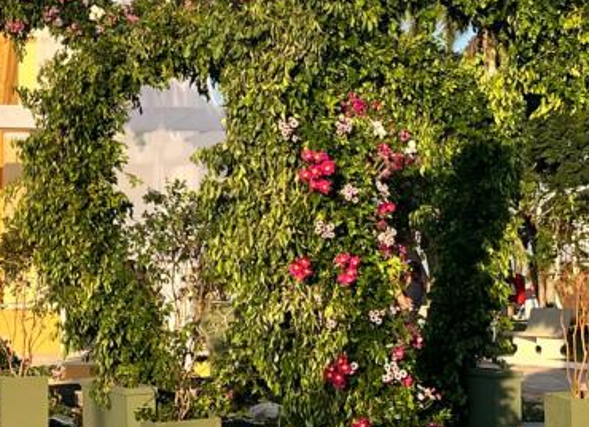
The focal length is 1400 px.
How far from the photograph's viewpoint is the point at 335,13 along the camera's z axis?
22.4 ft

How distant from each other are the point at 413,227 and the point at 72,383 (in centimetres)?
711

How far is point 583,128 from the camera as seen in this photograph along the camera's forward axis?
33.7 meters

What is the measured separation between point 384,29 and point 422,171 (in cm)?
447

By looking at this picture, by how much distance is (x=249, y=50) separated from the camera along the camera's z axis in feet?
23.6

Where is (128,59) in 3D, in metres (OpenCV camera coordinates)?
(-1.39, -1.28, 11.66)

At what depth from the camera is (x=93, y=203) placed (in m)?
11.8

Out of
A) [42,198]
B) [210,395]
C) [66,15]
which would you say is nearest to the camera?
[210,395]

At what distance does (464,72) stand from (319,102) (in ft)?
14.9

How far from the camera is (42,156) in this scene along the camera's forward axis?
11814 millimetres

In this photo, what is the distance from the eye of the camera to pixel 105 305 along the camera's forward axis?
1141cm

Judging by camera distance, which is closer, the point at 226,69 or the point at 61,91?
the point at 226,69

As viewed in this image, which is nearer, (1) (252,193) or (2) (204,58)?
(1) (252,193)

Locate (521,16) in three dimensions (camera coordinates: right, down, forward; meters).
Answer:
(1.22, -1.05, 7.48)

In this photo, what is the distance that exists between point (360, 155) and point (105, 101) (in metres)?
5.34

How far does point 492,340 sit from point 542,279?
17.6 meters

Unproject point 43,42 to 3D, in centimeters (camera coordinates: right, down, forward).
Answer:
(-347, -236, 1928)

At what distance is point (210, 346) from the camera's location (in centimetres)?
1577

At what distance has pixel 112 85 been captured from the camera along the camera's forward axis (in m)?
11.8

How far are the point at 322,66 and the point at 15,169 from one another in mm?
19428

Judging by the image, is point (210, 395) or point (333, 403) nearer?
point (333, 403)

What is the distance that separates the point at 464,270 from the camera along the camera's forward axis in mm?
12149

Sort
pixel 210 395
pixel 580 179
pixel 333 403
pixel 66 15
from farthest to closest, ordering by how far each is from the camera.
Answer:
pixel 580 179, pixel 66 15, pixel 210 395, pixel 333 403
